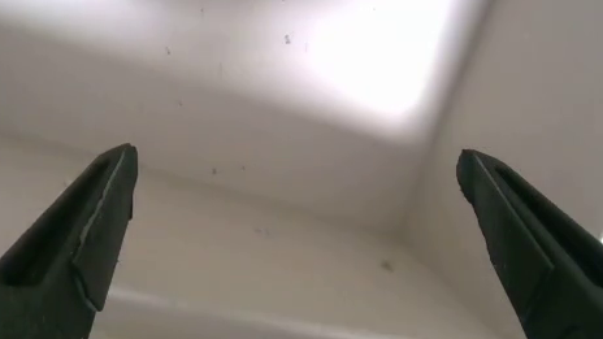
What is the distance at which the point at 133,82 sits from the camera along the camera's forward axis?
24.7 cm

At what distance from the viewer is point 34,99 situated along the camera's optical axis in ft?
0.785

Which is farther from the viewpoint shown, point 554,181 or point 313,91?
point 313,91

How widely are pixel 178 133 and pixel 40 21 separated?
0.098 metres

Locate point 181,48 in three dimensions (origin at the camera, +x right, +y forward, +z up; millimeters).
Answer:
(-71, 247, 71)

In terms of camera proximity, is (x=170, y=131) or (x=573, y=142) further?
(x=170, y=131)

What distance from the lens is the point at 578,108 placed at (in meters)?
0.190

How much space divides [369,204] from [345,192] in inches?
0.79

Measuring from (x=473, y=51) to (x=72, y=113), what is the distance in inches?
9.57

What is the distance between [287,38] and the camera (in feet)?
0.839

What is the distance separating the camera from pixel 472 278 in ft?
0.750

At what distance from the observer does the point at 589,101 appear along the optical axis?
0.611 ft

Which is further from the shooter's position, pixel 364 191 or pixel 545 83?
pixel 364 191

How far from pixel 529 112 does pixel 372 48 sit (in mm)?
97

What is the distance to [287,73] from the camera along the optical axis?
0.263m

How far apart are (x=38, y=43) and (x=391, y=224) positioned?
25.0cm

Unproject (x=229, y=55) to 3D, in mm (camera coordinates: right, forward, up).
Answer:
(-44, 253, 68)

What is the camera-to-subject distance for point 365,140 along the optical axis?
0.286 m

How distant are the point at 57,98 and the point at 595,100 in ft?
0.890

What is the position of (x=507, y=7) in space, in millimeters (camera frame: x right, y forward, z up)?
(113, 243, 89)

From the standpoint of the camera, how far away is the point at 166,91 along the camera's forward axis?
253 mm
